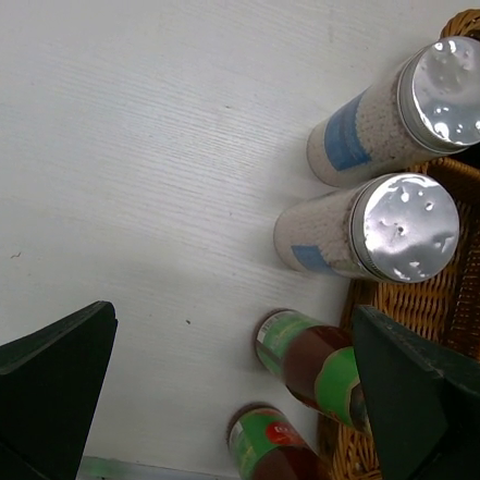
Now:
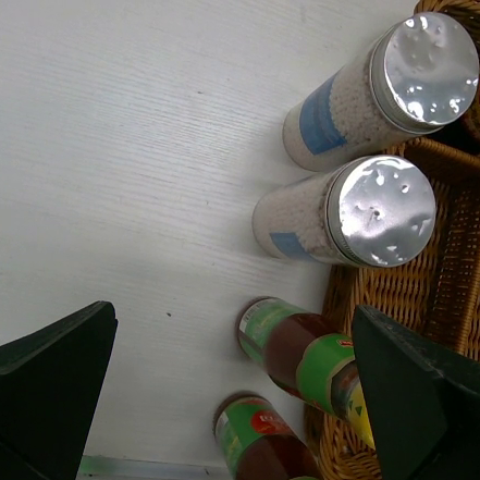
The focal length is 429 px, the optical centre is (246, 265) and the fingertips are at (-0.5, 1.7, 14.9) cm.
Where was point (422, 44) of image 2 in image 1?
[450, 67]
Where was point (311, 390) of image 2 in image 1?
[330, 401]
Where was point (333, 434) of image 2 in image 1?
[347, 449]
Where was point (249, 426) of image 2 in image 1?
[264, 436]
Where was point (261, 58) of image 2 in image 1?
[289, 75]
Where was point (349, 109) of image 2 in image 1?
[376, 127]
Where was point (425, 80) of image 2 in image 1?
[452, 101]
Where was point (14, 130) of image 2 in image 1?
[49, 137]
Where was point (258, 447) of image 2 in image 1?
[272, 458]
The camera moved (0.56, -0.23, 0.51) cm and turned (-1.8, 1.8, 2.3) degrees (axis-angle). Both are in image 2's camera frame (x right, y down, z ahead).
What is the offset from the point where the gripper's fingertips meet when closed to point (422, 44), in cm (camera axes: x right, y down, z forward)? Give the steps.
Match in image 1: (450, 67)
Lens distortion: small
With the camera's turn undone = (450, 67) rotated by (1.8, -1.8, -2.3) degrees = (428, 46)
Shift in x = 428 - 422 = 6 px, too small to triangulate
Depth by eye: about 21.1 cm
Right of the camera: about 8.8 cm
Down from the camera: about -11.0 cm
From the fingertips = (right, down, depth) - fingertips = (8.8, -11.0, 21.1) - (-0.5, 1.7, 14.9) = (9.3, -12.7, 6.2) cm
Between the fingers? no
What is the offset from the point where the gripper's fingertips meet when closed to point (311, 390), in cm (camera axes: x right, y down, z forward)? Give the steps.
Match in image 1: (330, 401)
Lens distortion: small
With the camera's turn undone = (330, 401) rotated by (1.8, -1.8, -2.3) degrees = (320, 382)
Shift in x = 320 - 311 = 9 px, too small to triangulate
Depth by eye: about 21.7 cm
Right of the camera = (x - centre x) * depth / focal length = (311 - 246) * 21.7 / 429 = 3.3 cm
Down from the camera = (y - centre y) * depth / focal length = (390 - 265) * 21.7 / 429 = 6.3 cm
From the fingertips = (right, down, depth) - fingertips = (3.3, 6.3, 21.7) - (-0.5, 1.7, 14.9) = (3.8, 4.6, 6.8) cm
Between the fingers? no
